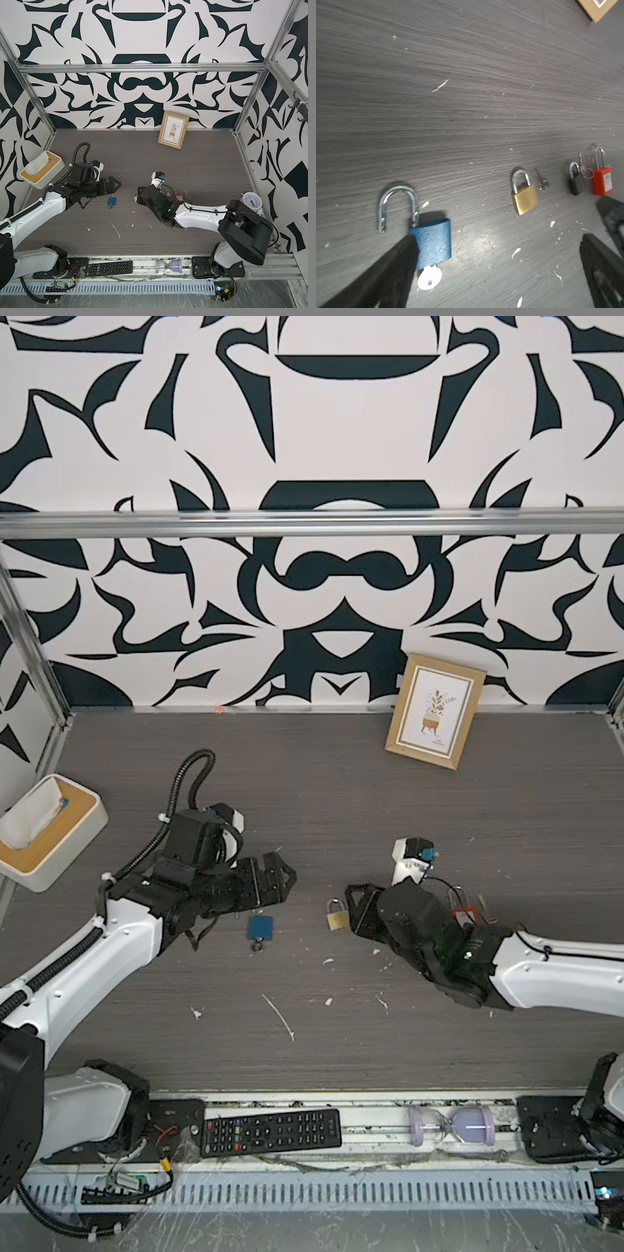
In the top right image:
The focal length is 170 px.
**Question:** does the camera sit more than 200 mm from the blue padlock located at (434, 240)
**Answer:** no

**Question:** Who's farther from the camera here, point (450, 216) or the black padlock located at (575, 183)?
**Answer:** the black padlock located at (575, 183)

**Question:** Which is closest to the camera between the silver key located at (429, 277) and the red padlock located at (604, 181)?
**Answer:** the silver key

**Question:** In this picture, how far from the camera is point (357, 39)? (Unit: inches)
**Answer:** about 6.5 in

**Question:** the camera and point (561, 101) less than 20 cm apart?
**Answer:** no

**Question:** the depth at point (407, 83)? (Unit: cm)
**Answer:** about 18.0 cm

